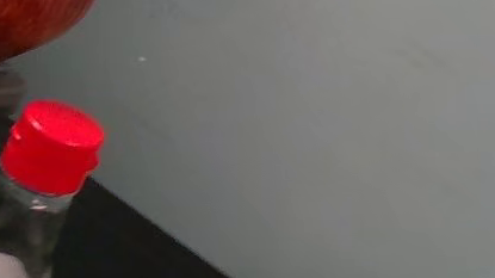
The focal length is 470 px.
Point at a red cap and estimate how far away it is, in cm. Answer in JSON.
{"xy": [49, 156], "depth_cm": 16.0}
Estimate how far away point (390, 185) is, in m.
0.705
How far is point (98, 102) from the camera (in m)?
0.792
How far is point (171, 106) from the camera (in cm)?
76.1
